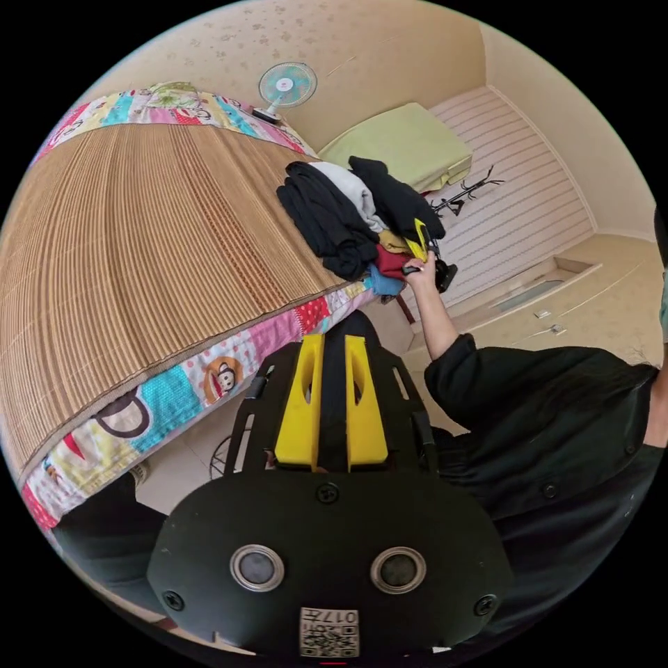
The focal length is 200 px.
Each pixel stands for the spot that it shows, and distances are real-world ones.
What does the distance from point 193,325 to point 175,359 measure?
6.4cm

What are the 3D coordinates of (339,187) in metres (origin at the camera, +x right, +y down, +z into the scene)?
(0.011, -0.433, 0.460)

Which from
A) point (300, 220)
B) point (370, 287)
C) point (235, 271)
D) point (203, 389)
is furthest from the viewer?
point (370, 287)

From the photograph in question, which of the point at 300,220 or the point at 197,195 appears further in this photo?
the point at 300,220

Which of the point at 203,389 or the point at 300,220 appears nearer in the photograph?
the point at 203,389

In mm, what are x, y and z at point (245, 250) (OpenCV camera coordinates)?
(-205, -203, 392)

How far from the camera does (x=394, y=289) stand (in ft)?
2.558

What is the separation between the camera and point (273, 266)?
0.437 m

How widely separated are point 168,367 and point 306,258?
44.4 cm

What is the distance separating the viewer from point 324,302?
515mm

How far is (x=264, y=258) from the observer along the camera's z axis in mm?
426

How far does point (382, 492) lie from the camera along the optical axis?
4.7cm

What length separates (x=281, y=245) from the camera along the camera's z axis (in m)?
0.483

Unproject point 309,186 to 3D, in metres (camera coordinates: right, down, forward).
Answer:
(-0.077, -0.456, 0.475)

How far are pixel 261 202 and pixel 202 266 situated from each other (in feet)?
1.071

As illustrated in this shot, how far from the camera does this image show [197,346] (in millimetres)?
254

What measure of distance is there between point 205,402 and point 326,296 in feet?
1.287

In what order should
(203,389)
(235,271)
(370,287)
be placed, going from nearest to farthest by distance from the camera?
(203,389) < (235,271) < (370,287)

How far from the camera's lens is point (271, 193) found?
0.525 m

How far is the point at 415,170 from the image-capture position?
1168mm

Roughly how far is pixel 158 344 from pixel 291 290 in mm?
303

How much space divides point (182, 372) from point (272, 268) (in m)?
0.302

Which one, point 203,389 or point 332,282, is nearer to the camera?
point 203,389
